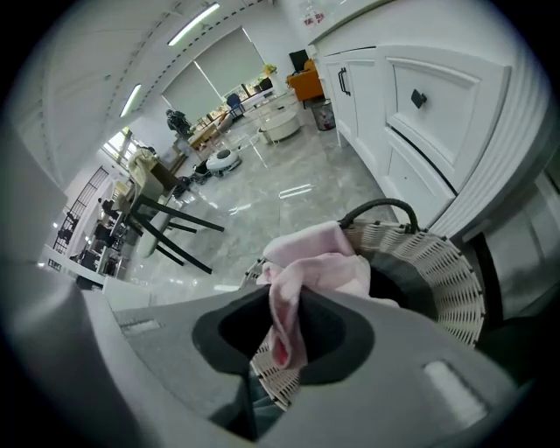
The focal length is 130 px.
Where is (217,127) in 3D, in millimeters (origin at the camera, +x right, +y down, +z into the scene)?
(-1987, -2827, 3287)

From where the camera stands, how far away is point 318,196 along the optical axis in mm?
815

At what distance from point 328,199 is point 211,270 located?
0.943 m

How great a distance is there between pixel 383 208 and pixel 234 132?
344.9 cm

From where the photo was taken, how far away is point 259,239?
0.841m

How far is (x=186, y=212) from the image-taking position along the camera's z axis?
63.13 inches

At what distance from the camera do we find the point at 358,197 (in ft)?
2.280

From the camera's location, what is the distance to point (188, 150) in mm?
4319

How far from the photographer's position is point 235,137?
240.7 cm

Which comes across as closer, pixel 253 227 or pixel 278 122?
pixel 253 227

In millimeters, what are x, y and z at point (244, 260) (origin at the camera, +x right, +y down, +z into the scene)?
(-246, 252, 807)

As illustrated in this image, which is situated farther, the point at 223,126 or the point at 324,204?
the point at 223,126

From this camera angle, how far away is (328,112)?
102.8cm

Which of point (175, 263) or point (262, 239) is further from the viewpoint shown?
point (175, 263)

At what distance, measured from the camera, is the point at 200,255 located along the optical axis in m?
1.021

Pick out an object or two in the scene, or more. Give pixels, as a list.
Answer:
- cloth [319,262]
- basket [441,262]

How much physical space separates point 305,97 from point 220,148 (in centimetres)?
196.2

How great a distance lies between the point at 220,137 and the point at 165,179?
7.426 ft
